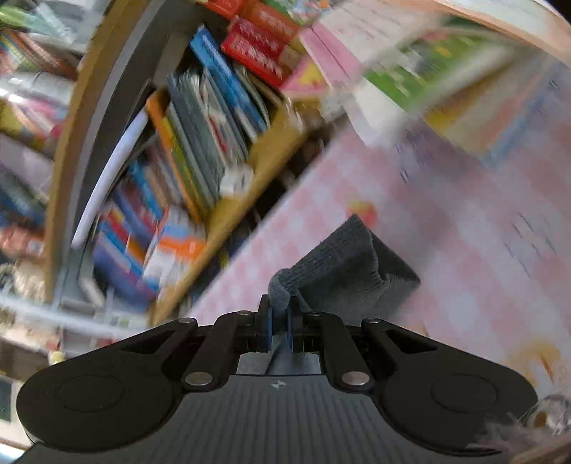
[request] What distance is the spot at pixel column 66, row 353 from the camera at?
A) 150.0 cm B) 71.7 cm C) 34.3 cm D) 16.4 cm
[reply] B) 71.7 cm
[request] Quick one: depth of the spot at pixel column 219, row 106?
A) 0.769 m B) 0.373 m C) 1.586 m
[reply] B) 0.373 m
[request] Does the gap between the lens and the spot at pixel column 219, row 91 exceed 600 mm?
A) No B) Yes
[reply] A) No
